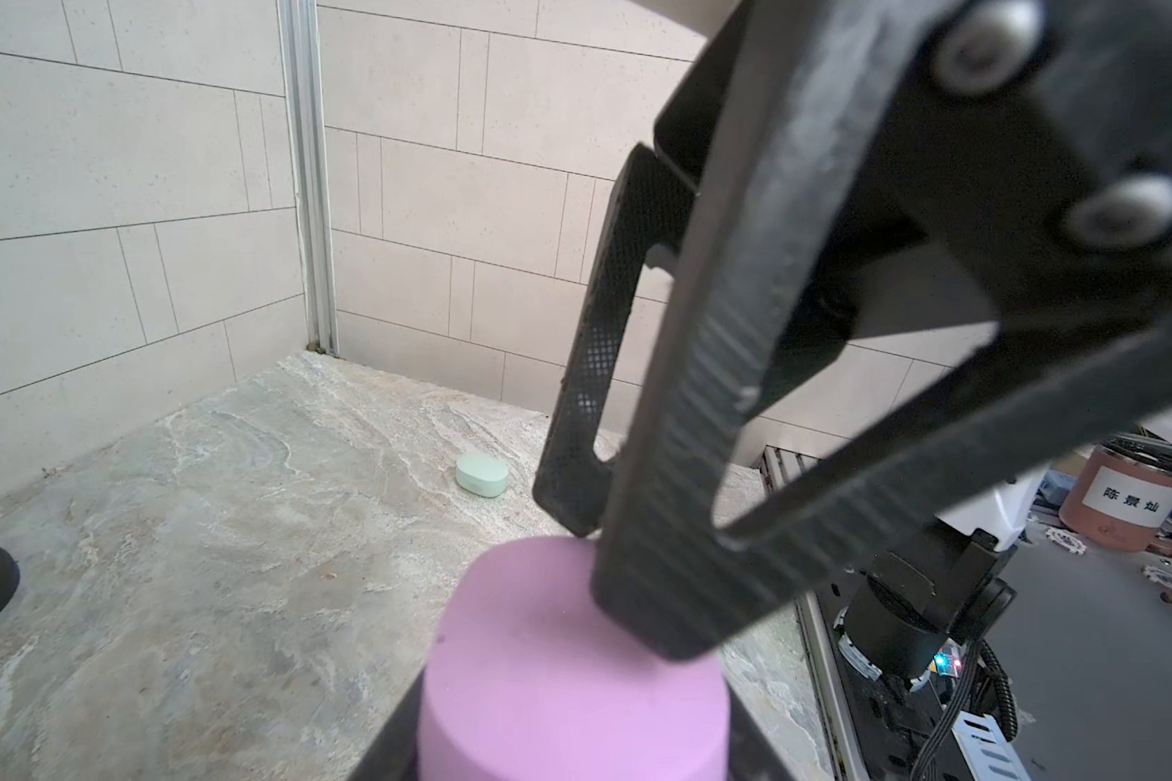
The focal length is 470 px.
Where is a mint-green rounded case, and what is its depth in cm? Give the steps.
Location: (480, 473)
Edges: (455, 466), (507, 483)
Span in pixels = sqrt((507 - 455)^2 + (483 - 466)^2) = 55 px
Real span: about 6.0 cm
Distance = focal length * real span / span in pixels = 470 * 6.0 / 55 = 51.3 cm
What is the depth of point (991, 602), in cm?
31.2
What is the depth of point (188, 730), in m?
0.289
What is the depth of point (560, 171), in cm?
62.0
